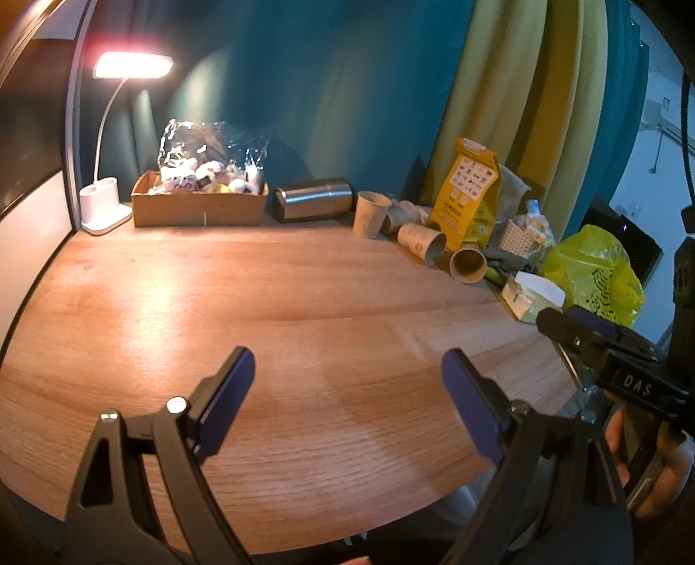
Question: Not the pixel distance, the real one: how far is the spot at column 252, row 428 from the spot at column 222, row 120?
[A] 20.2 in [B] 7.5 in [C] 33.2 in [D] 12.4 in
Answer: A

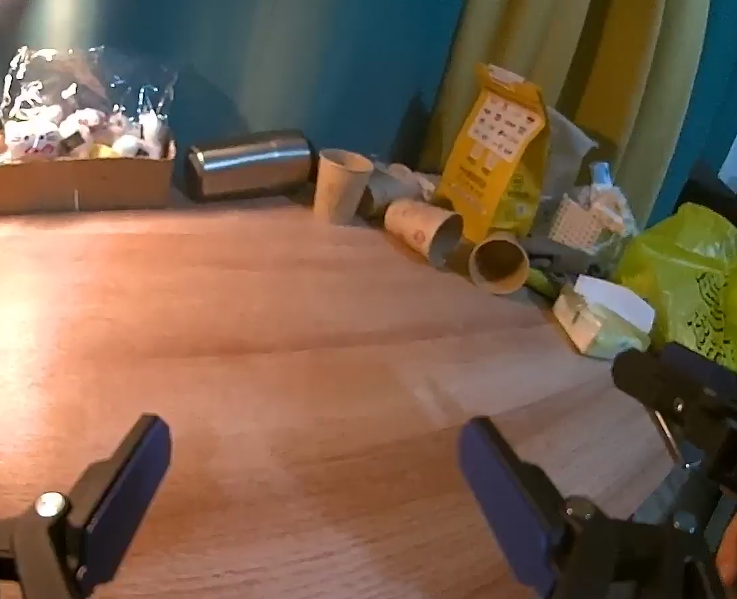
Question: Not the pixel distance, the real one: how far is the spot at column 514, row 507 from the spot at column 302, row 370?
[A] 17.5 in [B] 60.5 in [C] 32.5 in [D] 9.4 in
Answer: D

